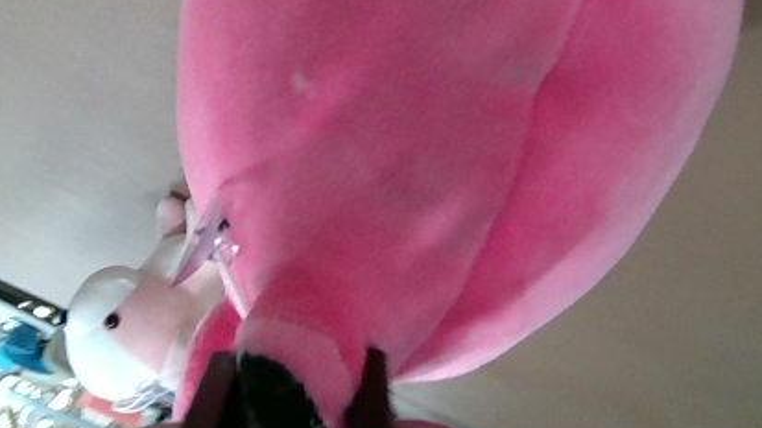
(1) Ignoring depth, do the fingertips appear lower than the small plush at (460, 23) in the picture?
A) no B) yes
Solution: B)
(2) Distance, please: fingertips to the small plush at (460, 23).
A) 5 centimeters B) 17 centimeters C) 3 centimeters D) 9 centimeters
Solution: D)
